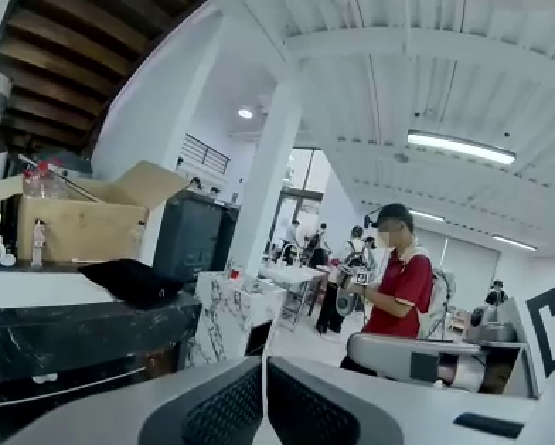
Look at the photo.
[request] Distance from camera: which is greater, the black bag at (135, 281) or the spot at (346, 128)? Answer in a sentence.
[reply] In this photo, of the black bag at (135, 281) and the spot at (346, 128), the more distant one is the spot at (346, 128).
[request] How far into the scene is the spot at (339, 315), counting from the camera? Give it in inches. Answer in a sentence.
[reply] The distance between the lens and the spot at (339, 315) is 112.9 inches.
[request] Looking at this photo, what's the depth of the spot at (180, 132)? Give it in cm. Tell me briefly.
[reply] The spot at (180, 132) sits 125.4 centimetres from the camera.
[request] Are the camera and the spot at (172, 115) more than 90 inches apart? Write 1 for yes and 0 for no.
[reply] 0
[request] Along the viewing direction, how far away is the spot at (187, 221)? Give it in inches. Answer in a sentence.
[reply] Relative to the camera, the spot at (187, 221) sits at a depth of 59.0 inches.
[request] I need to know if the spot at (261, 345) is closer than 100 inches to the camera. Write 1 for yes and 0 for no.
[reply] 1
